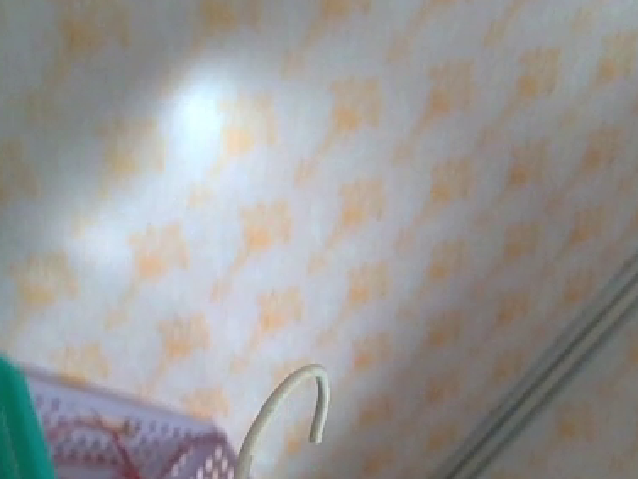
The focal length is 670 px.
- In this picture, how far from the camera is the spot at pixel x=193, y=41 (mm)? No need to be exact.
- It's roughly 464 millimeters from the lens.
- Estimate depth: the spot at pixel x=498, y=4. (Unit: mm) No need to be exact.
- It's roughly 577 millimeters from the lens.
- Of the spot at pixel x=303, y=410 and the spot at pixel x=73, y=148, which sits deeper in the scene?
- The spot at pixel x=303, y=410 is further.
- Estimate the camera's range to the spot at pixel x=153, y=122. (Unit: mm) No need to be exact.
- It's about 477 millimeters away.
- what depth is the spot at pixel x=547, y=122 at
(Unit: mm) No need to be exact.
- About 671 millimeters.
- What is the distance between the camera and the spot at pixel x=361, y=78 (mm)? No need to be exact.
- Maybe 546 millimeters.
- Work out how far the spot at pixel x=153, y=122 is from the spot at pixel x=547, y=122. (Unit: mm) No need to be exact.
- Estimated: 387 millimeters.
